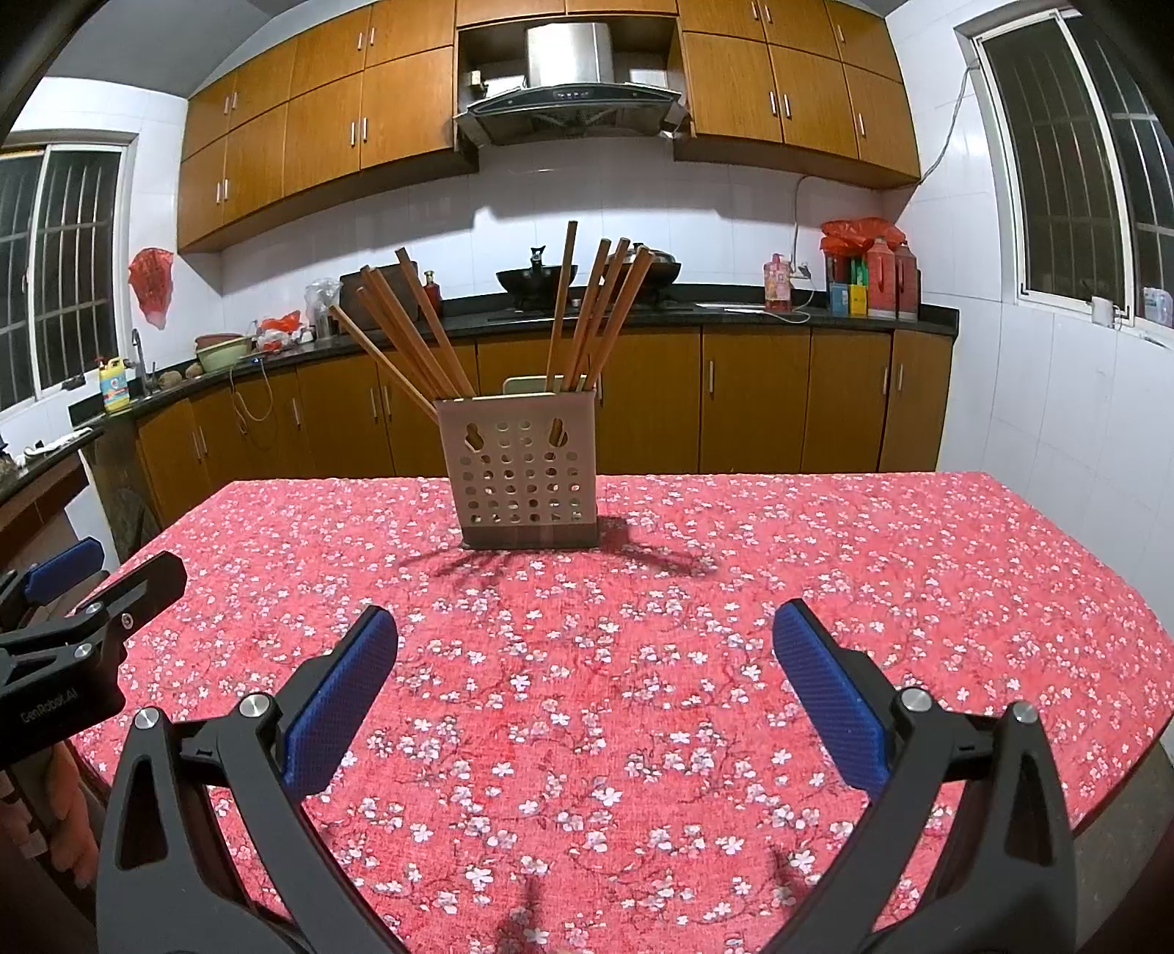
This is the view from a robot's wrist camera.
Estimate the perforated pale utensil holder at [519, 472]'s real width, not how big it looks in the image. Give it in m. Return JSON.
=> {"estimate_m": 0.127}
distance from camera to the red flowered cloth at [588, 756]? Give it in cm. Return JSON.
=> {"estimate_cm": 20.8}
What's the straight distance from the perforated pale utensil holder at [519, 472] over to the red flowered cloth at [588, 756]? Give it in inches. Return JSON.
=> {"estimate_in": 9.3}
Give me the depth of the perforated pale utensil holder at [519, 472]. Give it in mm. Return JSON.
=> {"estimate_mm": 379}
